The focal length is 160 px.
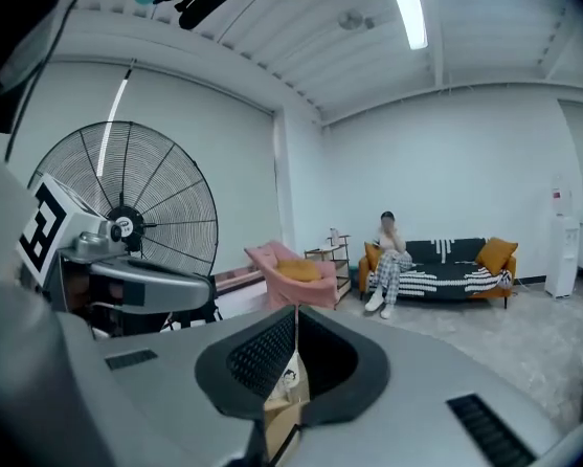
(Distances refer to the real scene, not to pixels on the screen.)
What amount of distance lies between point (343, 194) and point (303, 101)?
1625 mm

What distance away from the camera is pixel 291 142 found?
186.1cm

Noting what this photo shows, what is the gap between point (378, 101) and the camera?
69.10 inches

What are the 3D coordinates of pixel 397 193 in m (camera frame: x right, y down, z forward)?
(1.496, -0.572, 1.940)

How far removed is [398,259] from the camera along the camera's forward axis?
4.816 feet

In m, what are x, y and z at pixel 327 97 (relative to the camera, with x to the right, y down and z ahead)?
(0.538, -2.131, 1.983)

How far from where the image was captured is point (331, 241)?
2246 mm

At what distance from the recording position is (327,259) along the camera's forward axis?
2.264 meters

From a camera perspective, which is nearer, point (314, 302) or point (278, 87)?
point (314, 302)

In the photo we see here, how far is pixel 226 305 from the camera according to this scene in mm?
1292

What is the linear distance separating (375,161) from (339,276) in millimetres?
1854

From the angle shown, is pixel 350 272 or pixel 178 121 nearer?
pixel 178 121

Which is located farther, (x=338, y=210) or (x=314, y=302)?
(x=338, y=210)

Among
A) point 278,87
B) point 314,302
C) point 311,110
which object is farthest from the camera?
point 311,110

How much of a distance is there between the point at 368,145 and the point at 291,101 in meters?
1.334

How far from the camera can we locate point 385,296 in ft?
4.642

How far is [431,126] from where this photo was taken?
1.458 metres

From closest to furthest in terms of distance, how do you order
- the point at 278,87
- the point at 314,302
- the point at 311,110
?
the point at 314,302
the point at 278,87
the point at 311,110

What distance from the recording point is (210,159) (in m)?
1.337

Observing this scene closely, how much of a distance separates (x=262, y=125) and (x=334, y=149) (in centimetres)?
132.5

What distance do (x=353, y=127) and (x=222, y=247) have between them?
265.6 cm

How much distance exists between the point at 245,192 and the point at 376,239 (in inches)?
75.66

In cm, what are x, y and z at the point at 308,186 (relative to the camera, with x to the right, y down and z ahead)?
(22.4, -63.0, 207.2)
